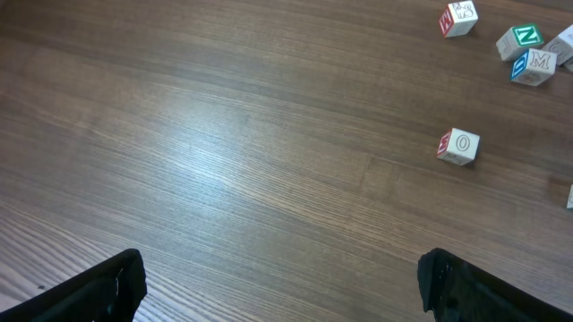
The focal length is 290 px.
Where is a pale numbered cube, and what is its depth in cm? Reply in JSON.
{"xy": [534, 65], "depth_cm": 34.1}
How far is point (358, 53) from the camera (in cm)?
40.1
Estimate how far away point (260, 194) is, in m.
0.357
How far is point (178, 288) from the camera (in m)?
0.335
